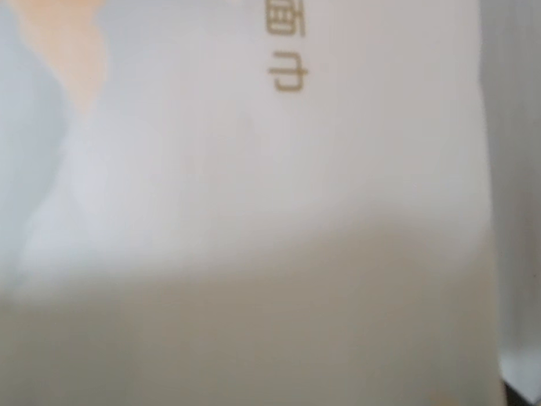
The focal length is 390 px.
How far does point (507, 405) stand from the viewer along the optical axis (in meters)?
0.079

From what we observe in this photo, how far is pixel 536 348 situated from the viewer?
5.89 inches

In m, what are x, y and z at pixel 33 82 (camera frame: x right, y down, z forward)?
(-0.036, -0.017, 0.053)

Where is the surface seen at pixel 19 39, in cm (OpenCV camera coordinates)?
(-3.8, -2.3, 5.2)

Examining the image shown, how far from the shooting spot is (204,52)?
0.186ft

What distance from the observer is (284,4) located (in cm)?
5.9

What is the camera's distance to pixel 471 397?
7.3cm

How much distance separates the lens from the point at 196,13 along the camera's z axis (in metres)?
0.056

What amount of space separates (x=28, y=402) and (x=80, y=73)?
4.6cm

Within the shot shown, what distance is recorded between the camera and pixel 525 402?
81mm

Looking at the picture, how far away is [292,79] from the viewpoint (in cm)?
6.1

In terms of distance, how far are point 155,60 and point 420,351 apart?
0.200 ft

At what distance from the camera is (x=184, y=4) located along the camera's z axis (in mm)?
56

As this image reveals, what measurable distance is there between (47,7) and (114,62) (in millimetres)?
13

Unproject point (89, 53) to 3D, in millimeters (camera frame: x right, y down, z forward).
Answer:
(-27, -21, 54)
